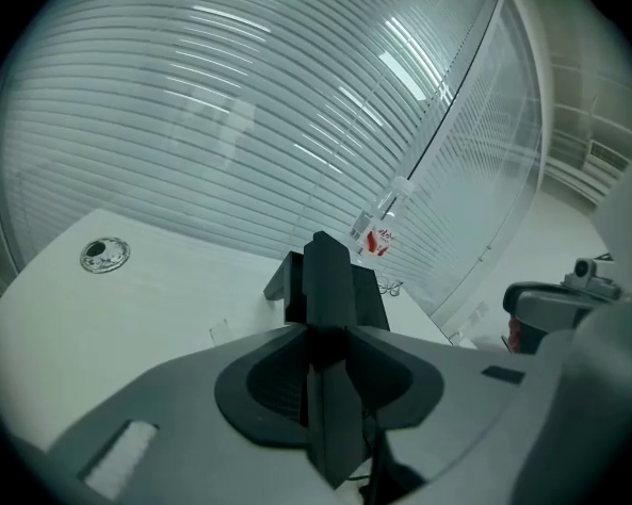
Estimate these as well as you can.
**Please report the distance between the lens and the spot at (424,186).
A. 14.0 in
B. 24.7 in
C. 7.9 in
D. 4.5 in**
A

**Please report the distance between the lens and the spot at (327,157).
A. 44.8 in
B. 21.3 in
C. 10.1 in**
C

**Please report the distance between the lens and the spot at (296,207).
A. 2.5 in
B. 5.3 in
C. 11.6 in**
C

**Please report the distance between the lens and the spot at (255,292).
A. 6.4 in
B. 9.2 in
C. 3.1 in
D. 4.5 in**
B

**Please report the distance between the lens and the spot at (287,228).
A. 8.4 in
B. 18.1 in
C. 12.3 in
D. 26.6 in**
C

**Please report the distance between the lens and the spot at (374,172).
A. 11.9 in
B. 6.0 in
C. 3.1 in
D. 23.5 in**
A

